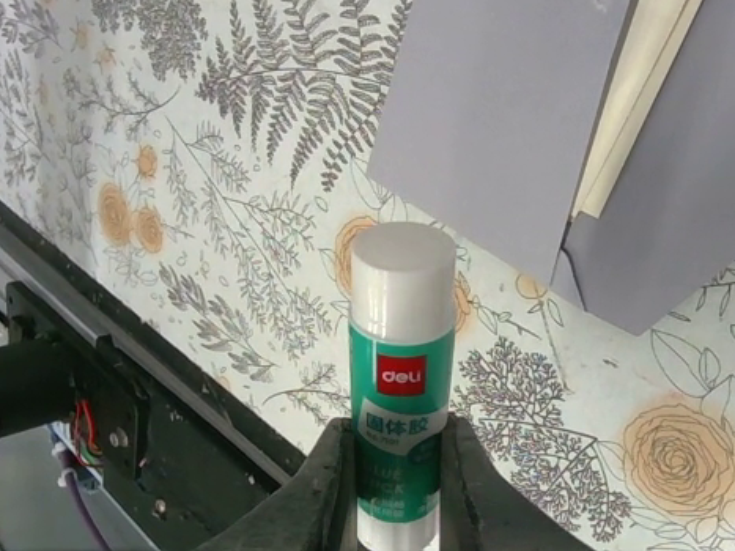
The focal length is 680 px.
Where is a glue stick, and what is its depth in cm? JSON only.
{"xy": [403, 254], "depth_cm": 11.1}
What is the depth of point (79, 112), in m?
0.425
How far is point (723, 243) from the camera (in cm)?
19.5
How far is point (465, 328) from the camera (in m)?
0.267
